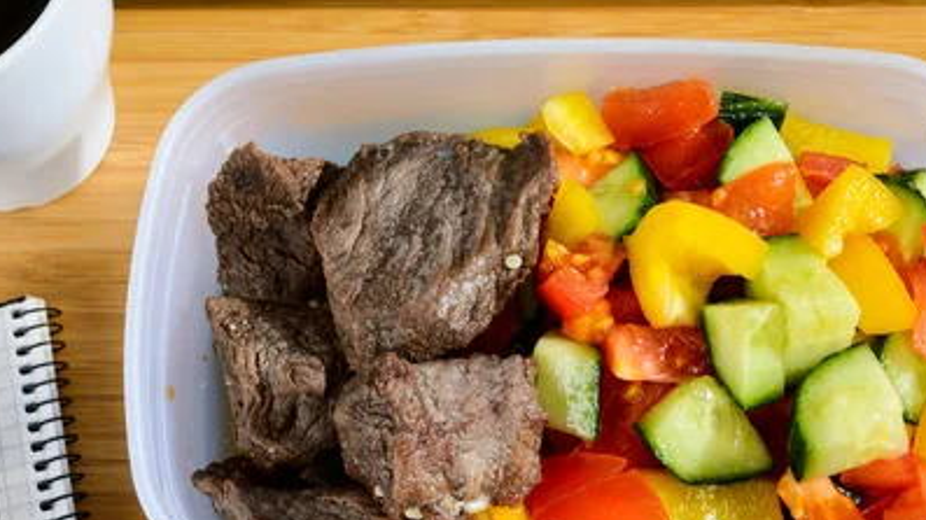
Q: How far away from the viewer does the cucumber slice @ x=805, y=304 sit?
A: Roughly 0.517 metres.
Q: Please give distance of the cucumber slice @ x=805, y=304 from the piece of steak @ x=430, y=241.
A: Roughly 0.091 metres in a straight line.
Q: Find the distance between the yellow bell pepper slice @ x=686, y=260 and the camera.
A: Around 0.521 metres.
Q: In the actual world, the yellow bell pepper slice @ x=686, y=260 is how far from the plastic food container @ x=511, y=96?
A: ~0.072 metres
